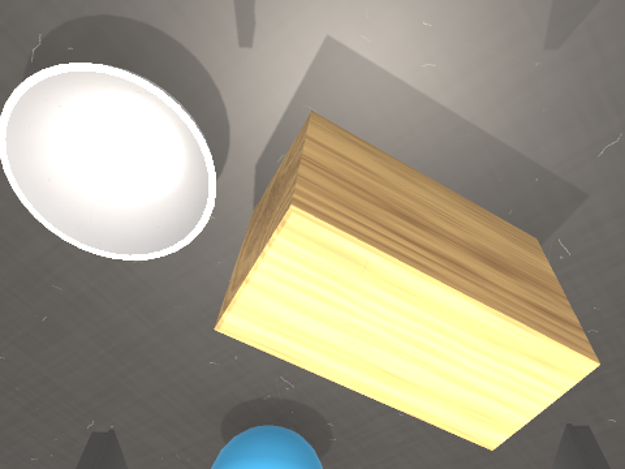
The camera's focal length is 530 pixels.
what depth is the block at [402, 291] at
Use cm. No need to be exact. Roughly 18 cm from the viewpoint.
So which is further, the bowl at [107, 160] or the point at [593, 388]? The point at [593, 388] is the farther one.
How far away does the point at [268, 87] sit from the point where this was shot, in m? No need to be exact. About 0.23 m from the camera.
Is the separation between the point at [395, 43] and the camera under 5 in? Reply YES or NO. NO
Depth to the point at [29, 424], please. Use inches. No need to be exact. Approximately 15 in.
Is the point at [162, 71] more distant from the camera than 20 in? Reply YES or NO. NO
